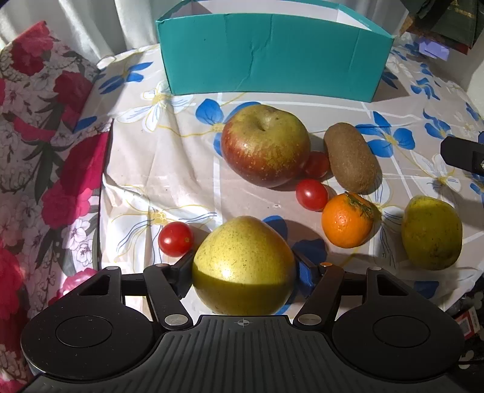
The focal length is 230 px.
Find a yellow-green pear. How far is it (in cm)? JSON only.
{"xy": [243, 263], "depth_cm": 10.4}
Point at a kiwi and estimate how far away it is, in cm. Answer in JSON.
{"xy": [351, 157], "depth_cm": 17.3}
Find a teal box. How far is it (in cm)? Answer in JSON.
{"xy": [272, 57], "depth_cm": 22.5}
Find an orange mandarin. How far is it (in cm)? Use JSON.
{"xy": [346, 220], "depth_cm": 14.4}
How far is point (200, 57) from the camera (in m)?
0.22
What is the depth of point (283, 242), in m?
0.12
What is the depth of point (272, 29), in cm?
19.3
